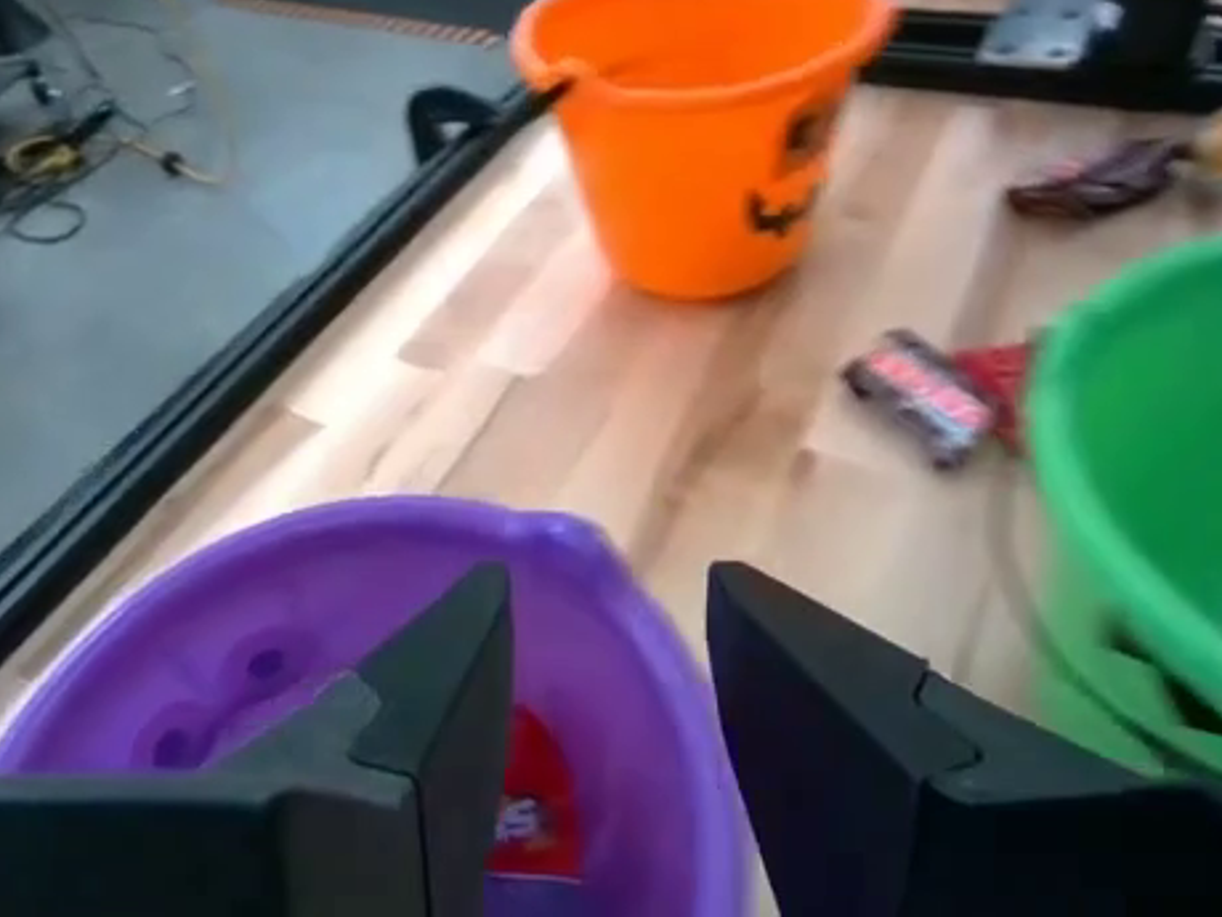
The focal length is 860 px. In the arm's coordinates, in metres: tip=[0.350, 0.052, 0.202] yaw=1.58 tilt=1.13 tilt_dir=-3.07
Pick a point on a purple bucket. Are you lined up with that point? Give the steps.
Purple bucket: at (216, 652)
Going straight down, the gripper lands at: (647, 869)
Gap right in the image: about -0.110 m
Gap up in the image: about 0.059 m
Image right, in the arm's axes = (cos(yaw), sin(yaw)) = (cos(1.58), sin(1.58)) = (-0.009, 1.000)
Image up, in the arm's axes = (-sin(yaw), cos(yaw)) = (-1.000, -0.009)
Move = gap right * image right + gap up * image up = -0.110 * (-0.009, 1.000) + 0.059 * (-1.000, -0.009) = (-0.058, -0.111) m
Target = tip + move = (0.350, 0.052) + (-0.058, -0.111) = (0.292, -0.059) m
Distance to move = sqrt((-0.058)^2 + (-0.111)^2) = 0.125 m
Lined up (within 0.02 m)? 0.125 >= 0.02, so no
